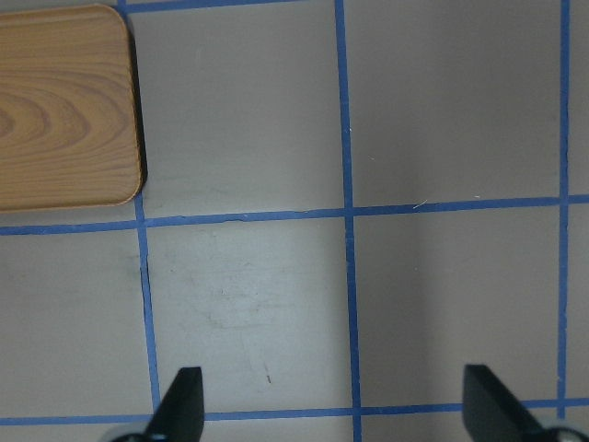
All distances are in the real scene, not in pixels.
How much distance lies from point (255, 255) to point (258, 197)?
0.220 feet

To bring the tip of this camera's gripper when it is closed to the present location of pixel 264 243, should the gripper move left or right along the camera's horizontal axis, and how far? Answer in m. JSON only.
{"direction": "left", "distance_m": 0.051}

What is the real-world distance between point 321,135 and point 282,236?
0.399ft

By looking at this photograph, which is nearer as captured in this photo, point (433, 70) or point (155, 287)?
point (433, 70)

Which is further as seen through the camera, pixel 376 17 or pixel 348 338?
pixel 348 338

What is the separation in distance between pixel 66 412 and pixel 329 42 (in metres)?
0.535

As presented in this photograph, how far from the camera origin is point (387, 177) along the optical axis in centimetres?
47.9

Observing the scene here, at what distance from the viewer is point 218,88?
1.560 ft

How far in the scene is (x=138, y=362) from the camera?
0.509 m

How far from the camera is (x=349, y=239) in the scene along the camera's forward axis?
48.7 cm

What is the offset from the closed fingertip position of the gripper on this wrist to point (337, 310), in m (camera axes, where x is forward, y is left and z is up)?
(0.335, -0.033, -0.047)

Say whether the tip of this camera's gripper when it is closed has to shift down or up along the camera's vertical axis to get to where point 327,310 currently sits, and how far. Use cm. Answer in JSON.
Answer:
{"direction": "down", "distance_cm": 4.7}

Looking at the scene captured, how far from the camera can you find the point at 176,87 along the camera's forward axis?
47.7 centimetres

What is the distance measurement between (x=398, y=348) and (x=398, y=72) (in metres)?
0.314

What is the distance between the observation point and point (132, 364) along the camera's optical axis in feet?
1.670

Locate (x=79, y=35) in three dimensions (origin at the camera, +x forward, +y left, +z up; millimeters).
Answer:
(471, 243, 205)

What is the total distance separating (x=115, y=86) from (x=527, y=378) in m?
0.580

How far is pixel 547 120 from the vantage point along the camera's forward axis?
0.467 metres

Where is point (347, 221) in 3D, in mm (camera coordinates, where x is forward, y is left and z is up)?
(485, -56, -1)

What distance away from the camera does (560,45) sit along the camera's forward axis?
459mm

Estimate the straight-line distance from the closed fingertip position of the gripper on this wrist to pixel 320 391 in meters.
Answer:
0.374

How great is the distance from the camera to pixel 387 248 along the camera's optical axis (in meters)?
0.487

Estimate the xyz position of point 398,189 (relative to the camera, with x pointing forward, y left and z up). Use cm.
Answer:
(48.0, -11.3, 3.5)

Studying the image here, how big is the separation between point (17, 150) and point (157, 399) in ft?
1.093
